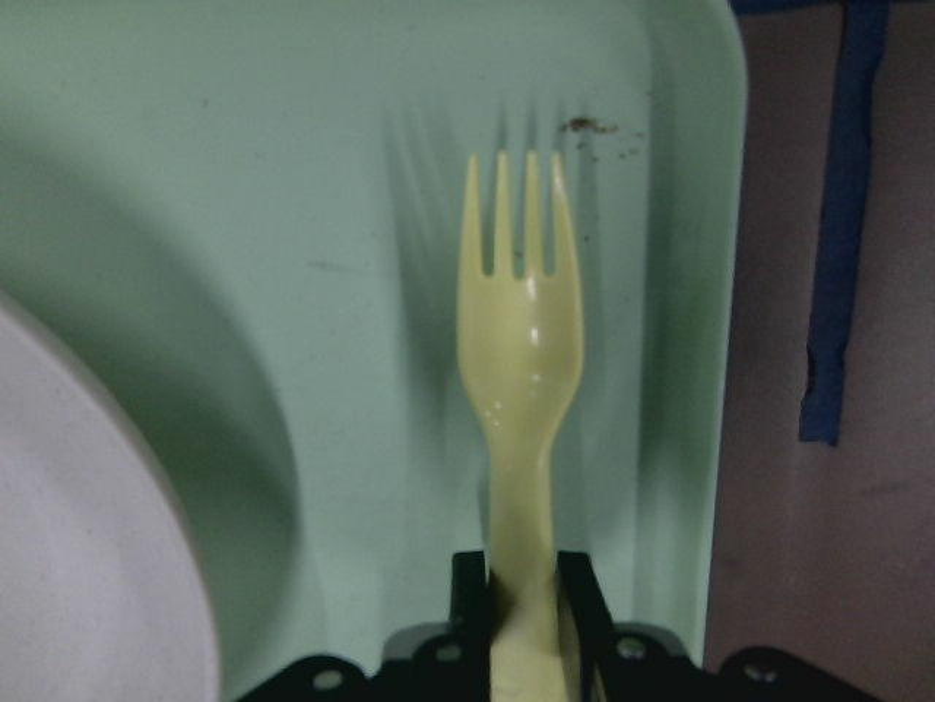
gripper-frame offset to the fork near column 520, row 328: 0.1 centimetres left, 6.5 centimetres up and 1.0 centimetres back
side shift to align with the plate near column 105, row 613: 10.2 centimetres left
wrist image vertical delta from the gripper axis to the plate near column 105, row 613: 0.6 centimetres down
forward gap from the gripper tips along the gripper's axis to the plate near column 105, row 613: 0.5 centimetres
